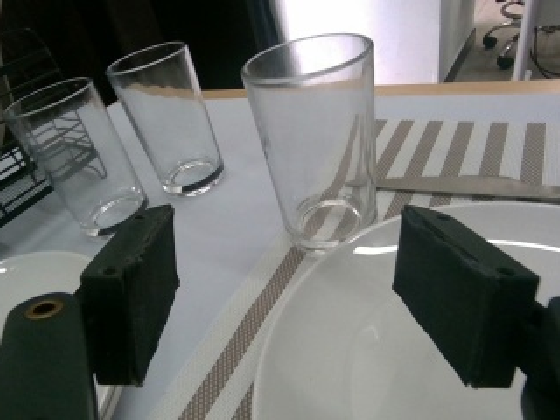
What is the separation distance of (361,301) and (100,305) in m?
0.146

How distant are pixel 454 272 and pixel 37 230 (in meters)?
0.349

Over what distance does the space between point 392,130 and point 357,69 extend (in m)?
0.177

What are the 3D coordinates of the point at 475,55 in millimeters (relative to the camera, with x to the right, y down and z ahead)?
(1007, -803, 2033)

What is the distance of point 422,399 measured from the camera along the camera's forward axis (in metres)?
0.153

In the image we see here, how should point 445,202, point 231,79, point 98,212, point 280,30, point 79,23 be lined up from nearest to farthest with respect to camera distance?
point 445,202 → point 98,212 → point 79,23 → point 231,79 → point 280,30

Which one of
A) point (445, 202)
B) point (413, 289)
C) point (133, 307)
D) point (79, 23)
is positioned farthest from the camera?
point (79, 23)

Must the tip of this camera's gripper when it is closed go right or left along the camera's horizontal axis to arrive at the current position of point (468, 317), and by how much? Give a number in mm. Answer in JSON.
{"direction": "right", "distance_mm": 36}

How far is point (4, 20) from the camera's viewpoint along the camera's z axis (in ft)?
3.279

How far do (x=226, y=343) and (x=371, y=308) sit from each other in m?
0.075

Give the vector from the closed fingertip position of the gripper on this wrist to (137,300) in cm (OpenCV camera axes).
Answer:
(-2.8, 0.9, -4.1)

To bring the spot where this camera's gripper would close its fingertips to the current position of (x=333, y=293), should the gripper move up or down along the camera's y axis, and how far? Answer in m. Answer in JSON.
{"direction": "down", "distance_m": 0.033}

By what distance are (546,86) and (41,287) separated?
0.461 metres

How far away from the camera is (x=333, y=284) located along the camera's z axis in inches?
7.58

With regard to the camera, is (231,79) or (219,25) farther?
(231,79)

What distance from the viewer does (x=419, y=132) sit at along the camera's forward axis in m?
0.317

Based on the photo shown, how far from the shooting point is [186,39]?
145.4 cm

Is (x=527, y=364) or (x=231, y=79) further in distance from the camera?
(x=231, y=79)

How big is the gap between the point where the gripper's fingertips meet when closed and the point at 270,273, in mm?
117

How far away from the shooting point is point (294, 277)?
220mm

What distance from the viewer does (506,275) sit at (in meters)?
0.071

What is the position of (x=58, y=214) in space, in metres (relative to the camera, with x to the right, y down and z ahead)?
(-0.205, 0.004, 0.337)

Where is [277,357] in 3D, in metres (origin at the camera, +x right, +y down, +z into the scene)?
(-0.001, 0.064, 0.164)

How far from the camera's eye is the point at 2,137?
1.061ft

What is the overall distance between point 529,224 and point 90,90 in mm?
268

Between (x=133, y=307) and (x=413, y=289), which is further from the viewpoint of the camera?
(x=413, y=289)

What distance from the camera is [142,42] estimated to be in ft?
4.684
